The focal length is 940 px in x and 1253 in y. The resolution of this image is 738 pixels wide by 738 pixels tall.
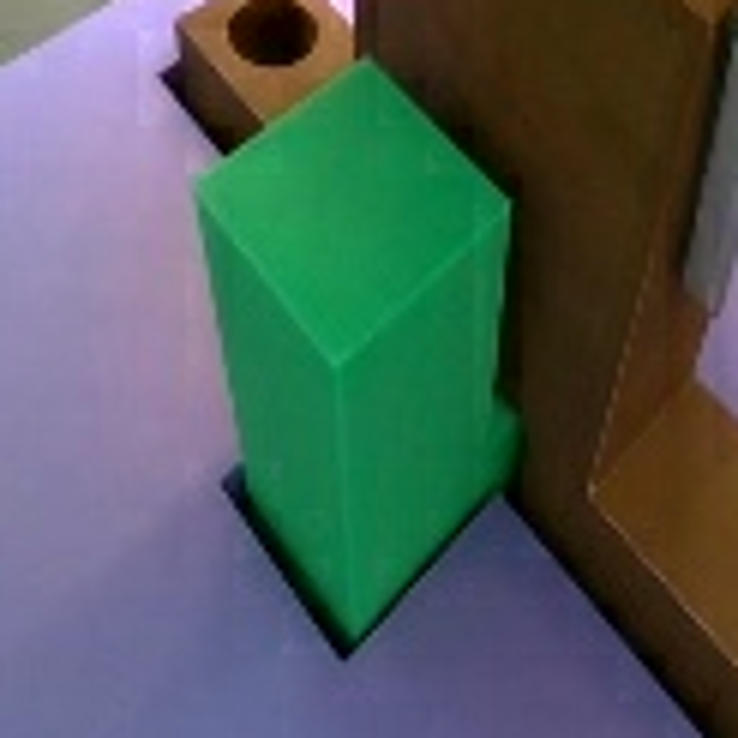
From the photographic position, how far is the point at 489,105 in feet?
0.44

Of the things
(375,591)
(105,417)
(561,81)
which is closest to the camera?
(561,81)

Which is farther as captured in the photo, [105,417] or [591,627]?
[105,417]

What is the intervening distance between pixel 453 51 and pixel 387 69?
18 millimetres

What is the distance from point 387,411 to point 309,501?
2.0 cm

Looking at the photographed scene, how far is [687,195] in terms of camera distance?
4.67 inches

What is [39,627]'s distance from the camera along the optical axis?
15.8cm

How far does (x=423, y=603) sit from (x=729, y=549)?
0.05 metres

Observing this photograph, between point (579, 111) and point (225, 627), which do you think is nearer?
point (579, 111)

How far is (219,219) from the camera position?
12.2cm

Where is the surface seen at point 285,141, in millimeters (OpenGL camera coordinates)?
(-11, 23, -128)

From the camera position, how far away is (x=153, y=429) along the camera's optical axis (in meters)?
0.17

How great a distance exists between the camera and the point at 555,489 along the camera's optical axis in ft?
0.52

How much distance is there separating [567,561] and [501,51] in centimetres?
7.1

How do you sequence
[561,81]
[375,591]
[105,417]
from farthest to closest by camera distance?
[105,417] → [375,591] → [561,81]

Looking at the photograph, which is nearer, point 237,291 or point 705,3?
point 705,3

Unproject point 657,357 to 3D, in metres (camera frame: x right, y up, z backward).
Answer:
(0.046, 0.001, -0.145)

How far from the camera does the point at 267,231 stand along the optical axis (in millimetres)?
121

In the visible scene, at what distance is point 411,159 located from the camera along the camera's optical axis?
0.416 ft

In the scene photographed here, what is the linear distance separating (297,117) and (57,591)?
73 mm

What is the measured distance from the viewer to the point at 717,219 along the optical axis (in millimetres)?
118

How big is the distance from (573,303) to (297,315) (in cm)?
4.4

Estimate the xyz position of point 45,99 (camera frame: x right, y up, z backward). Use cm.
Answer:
(-6.9, 4.4, -21.2)
